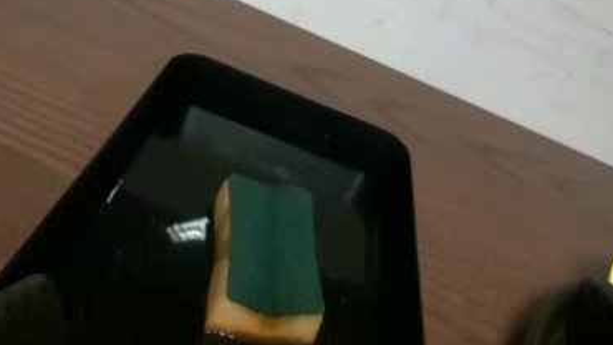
The small tray near (118, 246) — how far ahead of the fingertips along the approach axis?
A. 28 cm B. 16 cm
=> B.
Need to know: does aligning with the small tray near (118, 246) require a leftward move of the jaws?
A. No B. Yes
=> B.
